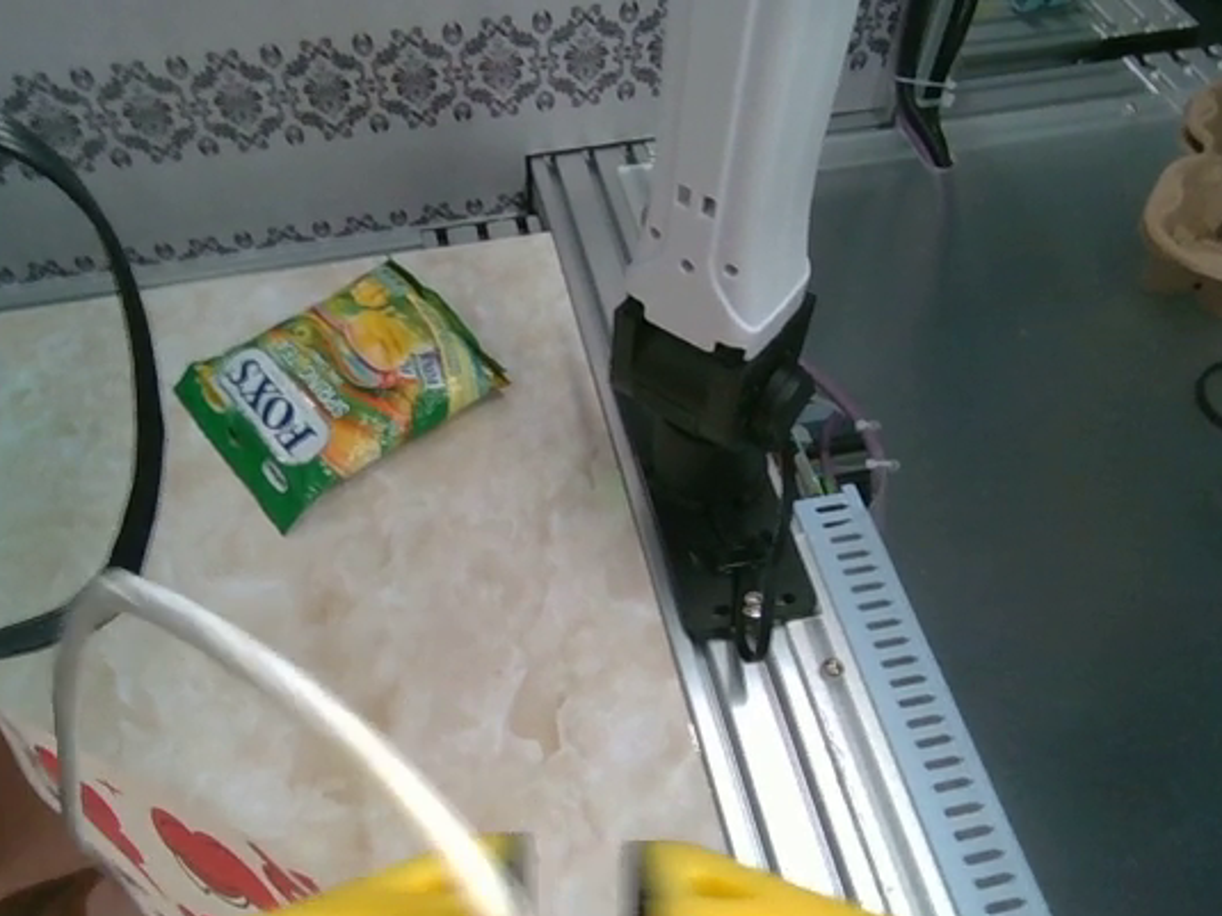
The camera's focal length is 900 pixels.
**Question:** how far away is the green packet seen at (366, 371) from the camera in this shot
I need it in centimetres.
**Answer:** 52.7

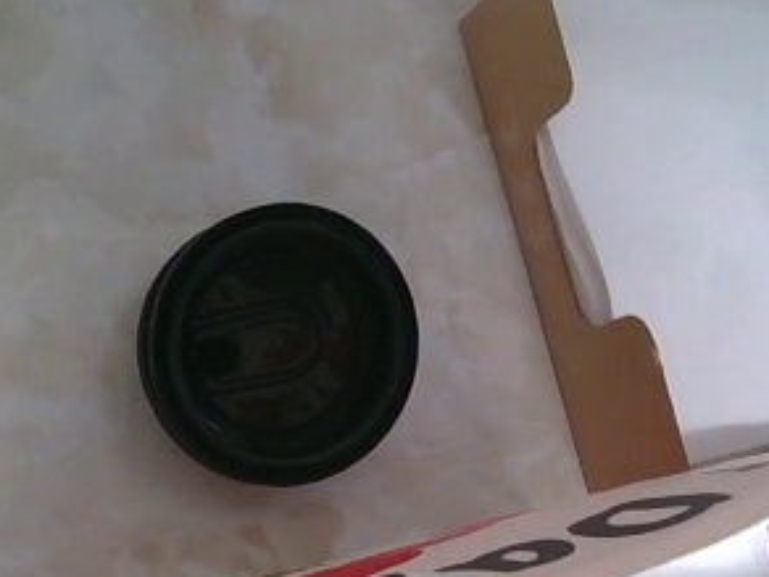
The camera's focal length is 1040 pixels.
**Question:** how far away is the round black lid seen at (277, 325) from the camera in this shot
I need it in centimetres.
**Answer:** 34.5

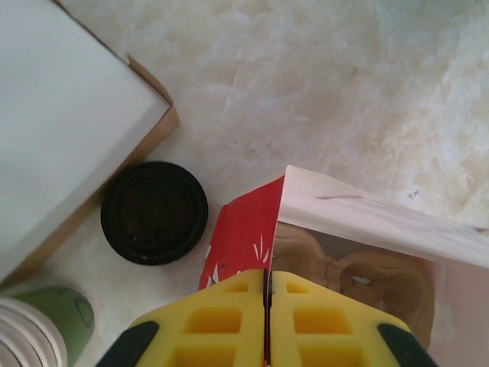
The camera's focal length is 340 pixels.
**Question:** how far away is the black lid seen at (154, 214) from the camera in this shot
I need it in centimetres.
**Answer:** 30.2

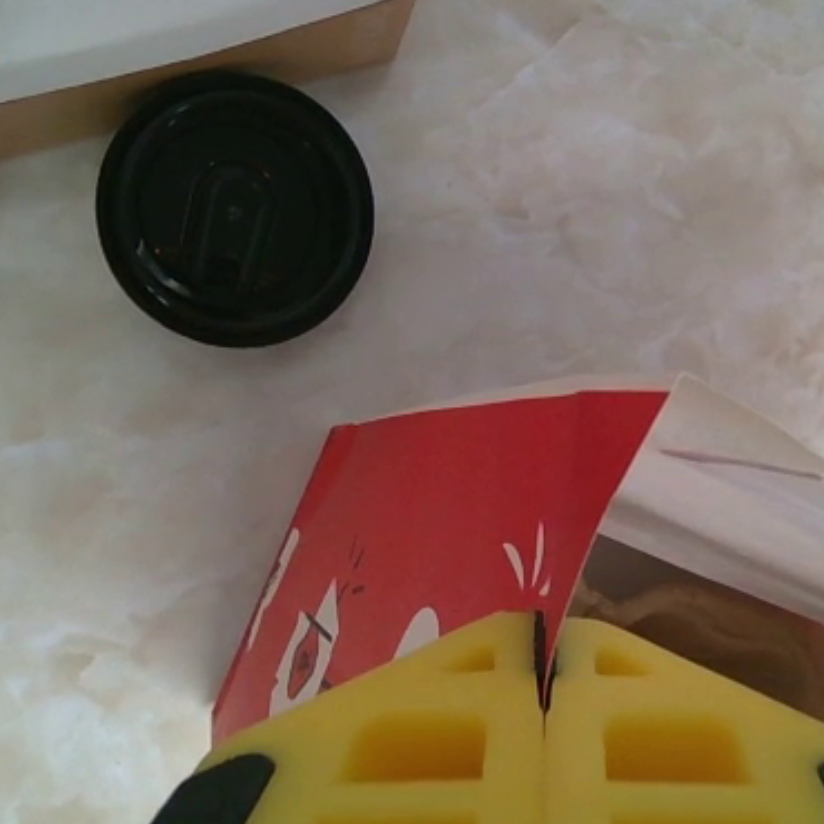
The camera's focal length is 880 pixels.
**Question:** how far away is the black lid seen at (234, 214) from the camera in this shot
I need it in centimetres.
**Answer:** 30.2

